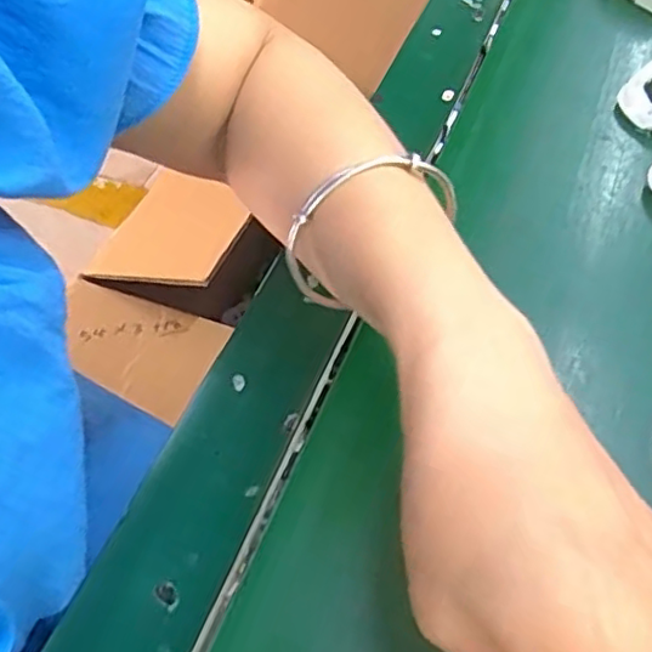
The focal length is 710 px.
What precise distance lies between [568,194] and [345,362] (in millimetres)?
157

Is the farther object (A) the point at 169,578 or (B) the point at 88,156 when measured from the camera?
(A) the point at 169,578

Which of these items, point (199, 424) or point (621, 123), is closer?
point (199, 424)

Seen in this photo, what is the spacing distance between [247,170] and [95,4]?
0.328 ft

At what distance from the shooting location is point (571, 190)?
372 mm

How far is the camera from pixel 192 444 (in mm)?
314

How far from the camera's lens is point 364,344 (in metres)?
0.319

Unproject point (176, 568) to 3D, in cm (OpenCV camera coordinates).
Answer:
(-5.5, 8.9, 28.4)

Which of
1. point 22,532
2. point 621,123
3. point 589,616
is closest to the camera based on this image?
point 589,616

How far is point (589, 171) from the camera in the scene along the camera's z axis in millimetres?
375

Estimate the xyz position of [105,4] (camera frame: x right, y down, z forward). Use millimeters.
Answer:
(-65, -96, 209)

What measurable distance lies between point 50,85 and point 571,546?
19.8 cm

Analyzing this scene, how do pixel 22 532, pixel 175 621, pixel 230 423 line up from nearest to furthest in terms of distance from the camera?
pixel 22 532 → pixel 175 621 → pixel 230 423

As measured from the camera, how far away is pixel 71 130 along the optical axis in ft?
0.770

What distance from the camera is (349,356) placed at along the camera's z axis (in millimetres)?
322

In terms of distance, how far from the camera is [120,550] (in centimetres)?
29.0

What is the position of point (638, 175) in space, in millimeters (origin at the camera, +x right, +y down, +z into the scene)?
(170, -82, 369)

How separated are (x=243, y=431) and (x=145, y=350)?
0.429m

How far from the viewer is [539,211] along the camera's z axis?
373 mm

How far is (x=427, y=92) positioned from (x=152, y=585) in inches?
11.85

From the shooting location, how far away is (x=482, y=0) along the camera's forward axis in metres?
0.465

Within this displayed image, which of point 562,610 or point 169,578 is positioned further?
point 169,578

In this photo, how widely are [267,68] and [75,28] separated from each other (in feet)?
0.327
